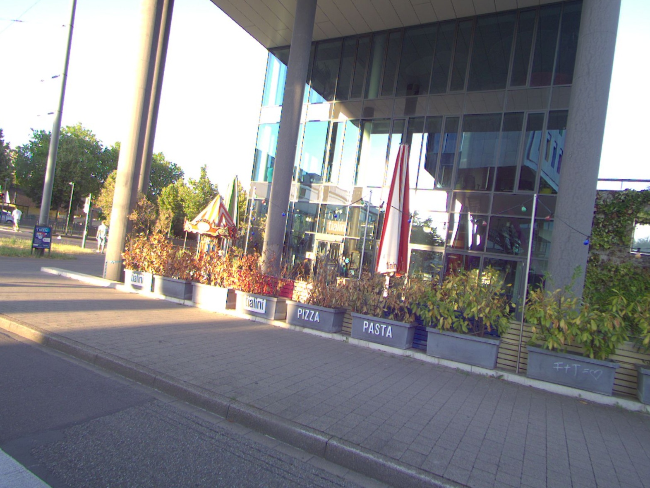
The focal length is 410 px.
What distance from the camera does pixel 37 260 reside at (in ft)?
50.4

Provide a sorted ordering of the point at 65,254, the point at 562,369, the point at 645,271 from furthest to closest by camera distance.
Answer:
the point at 65,254
the point at 645,271
the point at 562,369

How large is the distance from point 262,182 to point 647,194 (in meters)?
15.9

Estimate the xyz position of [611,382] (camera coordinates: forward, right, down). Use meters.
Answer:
(5.17, 3.59, 1.68)

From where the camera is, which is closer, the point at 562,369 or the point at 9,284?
the point at 562,369

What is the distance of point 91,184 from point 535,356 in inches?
2870

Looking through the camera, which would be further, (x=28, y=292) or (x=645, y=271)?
(x=645, y=271)

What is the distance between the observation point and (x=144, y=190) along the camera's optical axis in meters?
13.5

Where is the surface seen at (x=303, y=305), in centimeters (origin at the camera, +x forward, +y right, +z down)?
(738, -39, 108)

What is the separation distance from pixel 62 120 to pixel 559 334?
760 inches

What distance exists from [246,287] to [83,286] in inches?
189

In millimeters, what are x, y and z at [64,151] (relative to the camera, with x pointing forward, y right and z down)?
(56814, -36672, -12492)

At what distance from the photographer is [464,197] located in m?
14.7

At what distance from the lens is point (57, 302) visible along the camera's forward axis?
7.29 m

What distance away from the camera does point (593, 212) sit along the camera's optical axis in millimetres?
7458

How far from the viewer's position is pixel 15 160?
2330 inches

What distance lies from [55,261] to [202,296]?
11.4 meters

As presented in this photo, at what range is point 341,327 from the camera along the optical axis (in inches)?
289

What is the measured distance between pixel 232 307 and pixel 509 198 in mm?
10282

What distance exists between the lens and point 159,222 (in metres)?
11.7

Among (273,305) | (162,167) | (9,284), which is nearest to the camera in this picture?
(273,305)

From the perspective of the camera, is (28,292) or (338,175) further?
(338,175)

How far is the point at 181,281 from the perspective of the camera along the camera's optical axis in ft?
29.1
